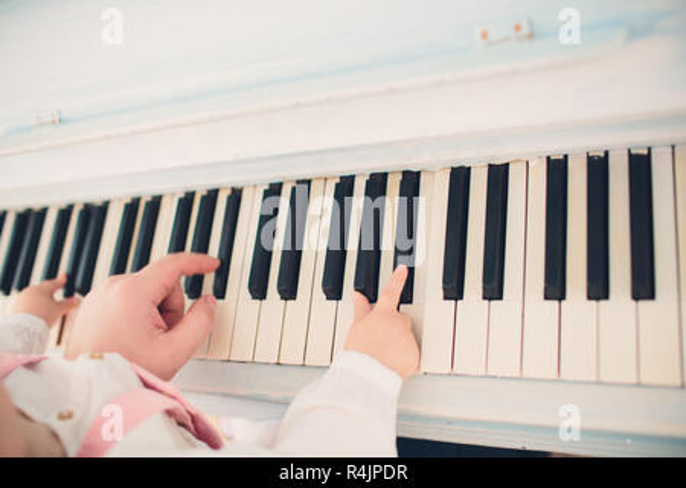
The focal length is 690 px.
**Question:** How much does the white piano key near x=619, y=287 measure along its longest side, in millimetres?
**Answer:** That's around 138 mm.

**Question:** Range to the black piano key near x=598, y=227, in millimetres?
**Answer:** 432 mm, roughly.

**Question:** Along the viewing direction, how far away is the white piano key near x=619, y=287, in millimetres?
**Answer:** Roughly 422 mm.

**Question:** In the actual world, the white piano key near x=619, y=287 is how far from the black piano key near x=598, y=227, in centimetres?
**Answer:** Around 3.9 cm, point to point.

